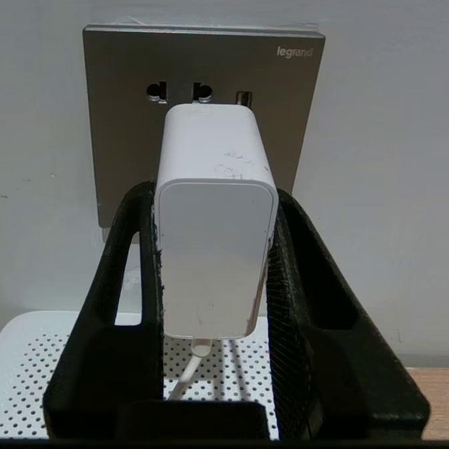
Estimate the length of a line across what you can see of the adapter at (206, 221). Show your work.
Real size: about 2.9 cm
Edges: (154, 219), (273, 224)
Apparent size = sqrt((273 - 154)^2 + (224 - 219)^2) = 119 px
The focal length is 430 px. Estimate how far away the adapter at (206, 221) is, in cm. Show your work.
Distance = focal length * real size / apparent size = 430 * 2.9 / 119 = 10.5 cm
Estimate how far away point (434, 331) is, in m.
0.249
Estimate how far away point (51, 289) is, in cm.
23.5
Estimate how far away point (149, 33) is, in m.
0.149
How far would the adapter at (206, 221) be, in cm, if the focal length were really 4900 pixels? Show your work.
Distance = focal length * real size / apparent size = 4900 * 2.9 / 119 = 119.4 cm
